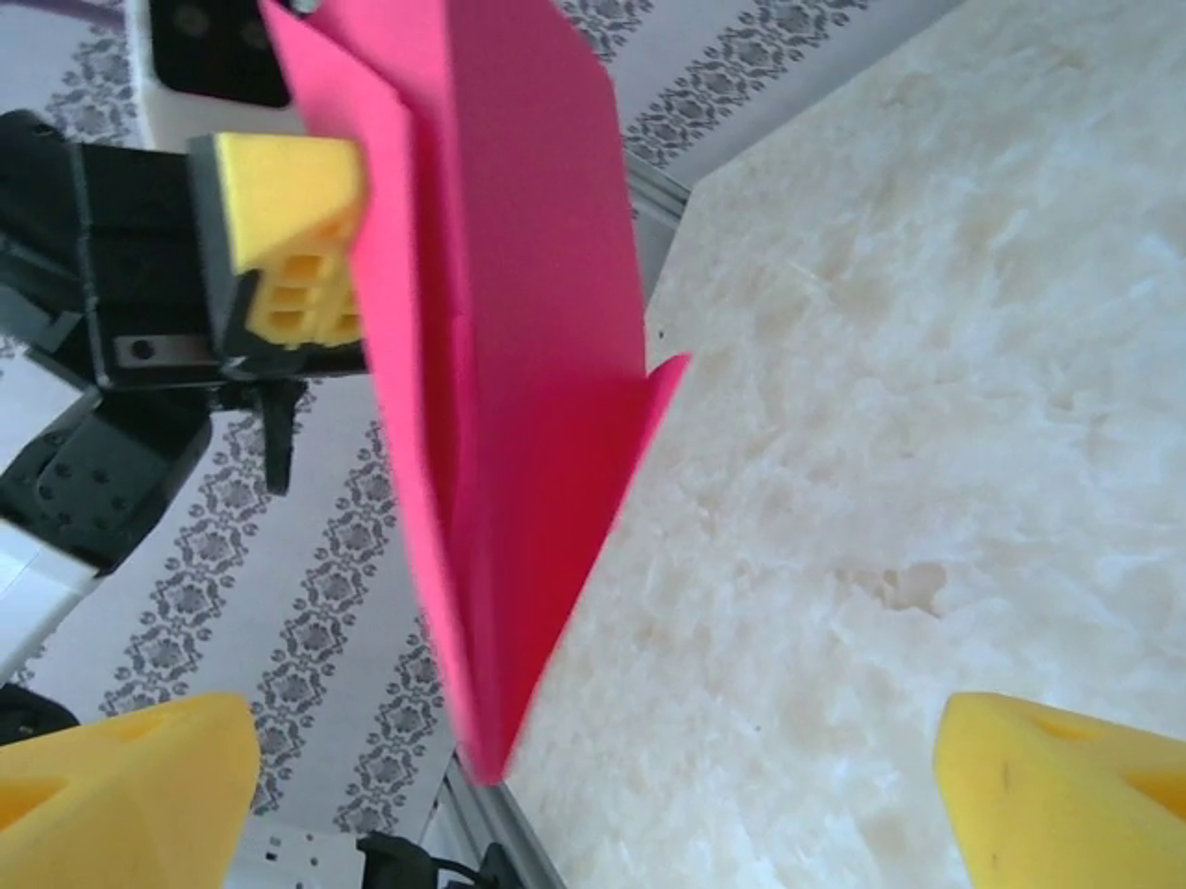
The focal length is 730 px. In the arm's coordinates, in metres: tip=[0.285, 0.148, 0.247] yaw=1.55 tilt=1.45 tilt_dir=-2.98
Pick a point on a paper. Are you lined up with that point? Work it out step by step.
Paper: at (495, 267)
Going straight down, the gripper lands: right of the picture
Gap right in the picture ≈ 0.013 m, after correcting for the viewing angle (in raw pixels, the point is left of the landing spot)
Gap up in the picture ≈ 0.077 m
Picture right, in the arm's axes = (cos(yaw), sin(yaw)) = (cos(1.55), sin(1.55)) = (0.021, 1.000)
Picture up, in the arm's axes = (-sin(yaw), cos(yaw)) = (-1.000, 0.021)
Move = gap right * picture right + gap up * picture up = 0.013 * (0.021, 1.000) + 0.077 * (-1.000, 0.021) = (-0.077, 0.015) m
Target = tip + move = (0.285, 0.148) + (-0.077, 0.015) = (0.208, 0.163) m
Distance to move = sqrt((-0.077)^2 + 0.015^2) = 0.078 m
Lined up (within 0.02 m)? 0.078 >= 0.02, so no
